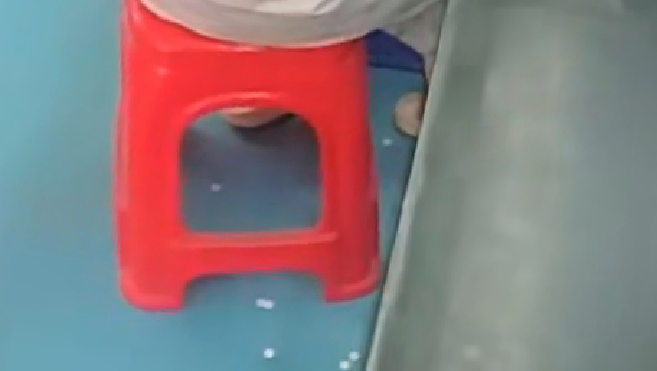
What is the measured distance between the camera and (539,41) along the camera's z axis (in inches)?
37.41

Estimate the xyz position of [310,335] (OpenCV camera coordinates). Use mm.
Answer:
(-26, 217, 1524)

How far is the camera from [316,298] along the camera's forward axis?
153.3 cm

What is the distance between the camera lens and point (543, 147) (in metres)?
0.83

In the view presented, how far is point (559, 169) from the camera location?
83.4 cm

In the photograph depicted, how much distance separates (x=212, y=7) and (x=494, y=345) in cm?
62.4

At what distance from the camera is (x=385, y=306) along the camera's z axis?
2.379 ft

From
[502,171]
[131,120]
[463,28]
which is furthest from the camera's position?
[131,120]

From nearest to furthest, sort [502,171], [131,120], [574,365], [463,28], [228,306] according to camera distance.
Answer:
[574,365] < [502,171] < [463,28] < [131,120] < [228,306]

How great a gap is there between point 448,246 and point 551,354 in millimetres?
109

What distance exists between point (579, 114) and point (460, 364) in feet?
0.99

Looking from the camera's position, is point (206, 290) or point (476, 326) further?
point (206, 290)

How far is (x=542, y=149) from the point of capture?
0.83m

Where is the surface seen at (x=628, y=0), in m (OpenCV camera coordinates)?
(0.287, -0.178, 0.984)

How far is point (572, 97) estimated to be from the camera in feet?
3.03

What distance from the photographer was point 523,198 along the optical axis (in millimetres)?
812

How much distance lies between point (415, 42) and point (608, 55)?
553 mm

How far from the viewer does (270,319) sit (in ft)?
5.08

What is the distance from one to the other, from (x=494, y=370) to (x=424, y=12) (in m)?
0.79

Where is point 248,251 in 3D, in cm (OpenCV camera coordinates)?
(-10.6, 9.0, 143.6)

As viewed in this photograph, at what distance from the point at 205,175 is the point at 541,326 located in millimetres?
986

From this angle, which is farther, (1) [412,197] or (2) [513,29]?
(2) [513,29]

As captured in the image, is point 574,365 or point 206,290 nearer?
point 574,365
